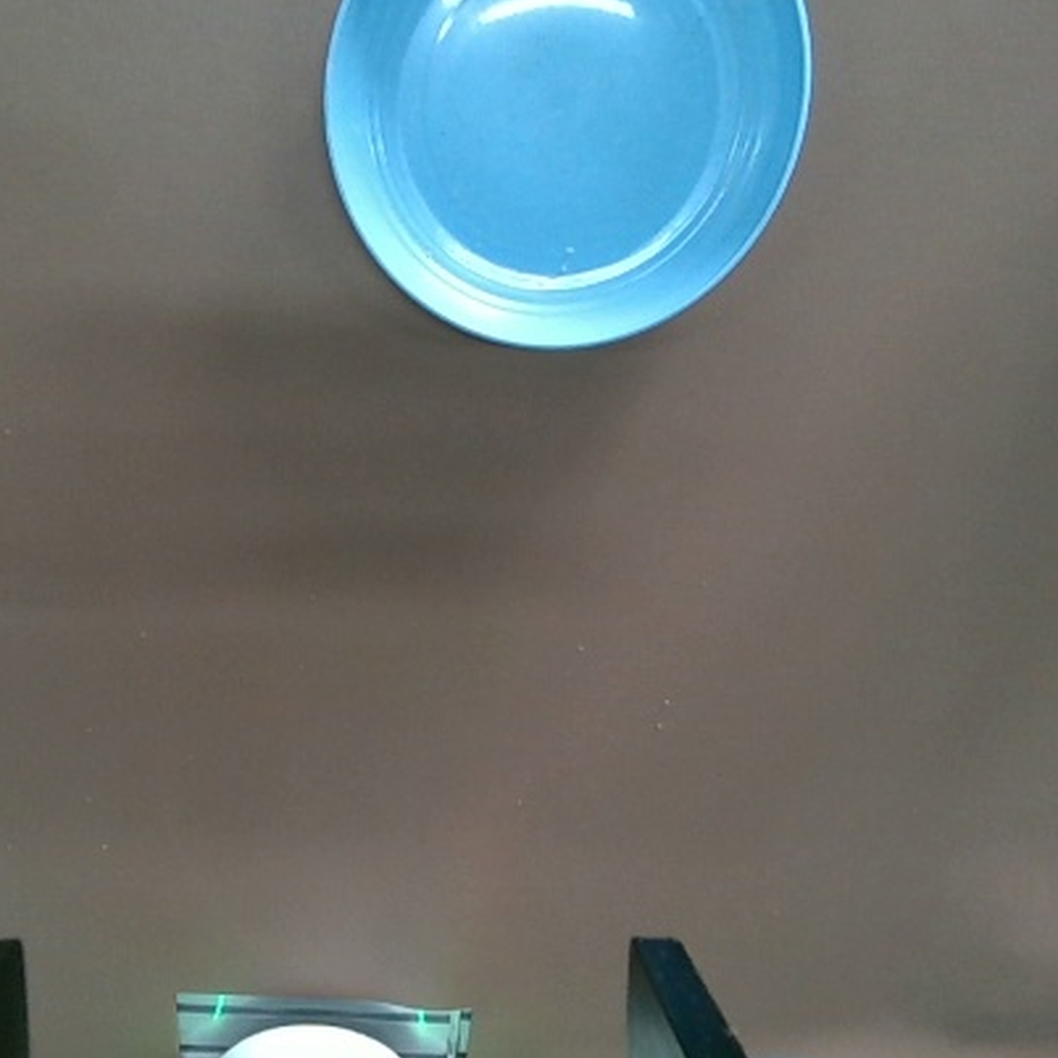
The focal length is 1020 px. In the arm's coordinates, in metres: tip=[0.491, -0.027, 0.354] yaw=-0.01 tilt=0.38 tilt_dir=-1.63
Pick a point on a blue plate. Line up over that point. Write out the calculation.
Blue plate: at (572, 109)
Where the gripper would land: (386, 361)
Gap right in the picture: about 0.082 m
Gap up in the picture: about 0.109 m
Picture right, in the arm's axes = (cos(yaw), sin(yaw)) = (cos(-0.01), sin(-0.01)) = (1.000, -0.010)
Picture up, in the arm's axes = (-sin(yaw), cos(yaw)) = (0.010, 1.000)
Move = gap right * picture right + gap up * picture up = 0.082 * (1.000, -0.010) + 0.109 * (0.010, 1.000) = (0.083, 0.108) m
New position = tip + move = (0.491, -0.027) + (0.083, 0.108) = (0.574, 0.081) m
Length of the move = sqrt(0.083^2 + 0.108^2) = 0.136 m
Lined up to begin with (within 0.02 m)? 0.136 >= 0.02, so no
